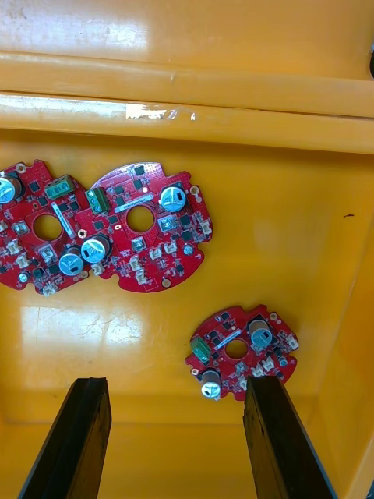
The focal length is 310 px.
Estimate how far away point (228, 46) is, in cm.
18.4
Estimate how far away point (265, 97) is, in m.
0.135
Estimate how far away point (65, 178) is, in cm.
19.9
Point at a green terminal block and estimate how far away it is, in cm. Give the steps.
Location: (62, 185)
Endpoints: (46, 194), (71, 181)
Apparent size = sqrt((71 - 46)^2 + (194 - 181)^2) = 28 px
Real size ≈ 1.8 cm
Depth = focal length * real size / apparent size = 310 * 1.8 / 28 = 19.9 cm
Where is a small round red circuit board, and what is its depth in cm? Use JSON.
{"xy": [261, 341], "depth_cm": 23.5}
